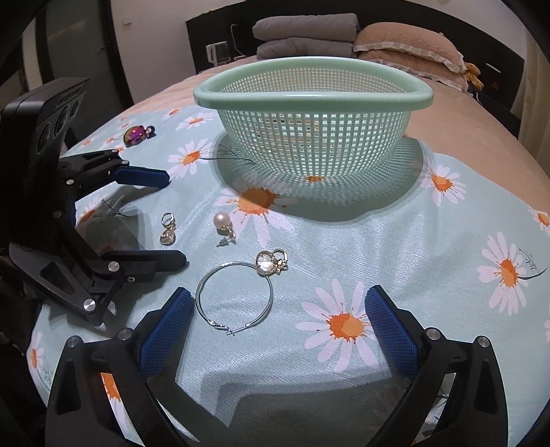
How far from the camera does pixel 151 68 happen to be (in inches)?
52.30

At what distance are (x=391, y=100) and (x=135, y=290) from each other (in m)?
0.183

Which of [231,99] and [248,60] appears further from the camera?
[248,60]

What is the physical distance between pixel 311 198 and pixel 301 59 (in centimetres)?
20.4

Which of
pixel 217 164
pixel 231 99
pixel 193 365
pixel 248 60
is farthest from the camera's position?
pixel 248 60

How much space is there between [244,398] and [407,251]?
0.388 ft

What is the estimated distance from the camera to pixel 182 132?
248 millimetres

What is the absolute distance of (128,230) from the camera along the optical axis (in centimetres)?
14.4

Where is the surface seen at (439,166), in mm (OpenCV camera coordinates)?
(155, -56, 154)

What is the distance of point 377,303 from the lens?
0.281 feet

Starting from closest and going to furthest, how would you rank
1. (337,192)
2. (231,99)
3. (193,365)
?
(193,365) < (231,99) < (337,192)

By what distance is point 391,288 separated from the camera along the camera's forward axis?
100mm

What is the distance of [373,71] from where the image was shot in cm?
18.0

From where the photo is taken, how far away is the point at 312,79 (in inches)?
8.93

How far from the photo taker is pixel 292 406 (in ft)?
0.214

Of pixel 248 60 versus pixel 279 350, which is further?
pixel 248 60

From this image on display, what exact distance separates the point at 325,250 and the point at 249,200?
0.066m

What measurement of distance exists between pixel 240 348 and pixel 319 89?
0.284 m

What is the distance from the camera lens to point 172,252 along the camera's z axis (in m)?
0.117

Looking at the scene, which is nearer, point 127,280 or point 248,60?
point 127,280

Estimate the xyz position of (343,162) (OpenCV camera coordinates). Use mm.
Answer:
(47, -42, 136)

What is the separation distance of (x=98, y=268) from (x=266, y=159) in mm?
135

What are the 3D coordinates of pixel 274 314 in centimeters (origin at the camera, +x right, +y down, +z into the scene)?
(0.0, 4.5, 9.9)
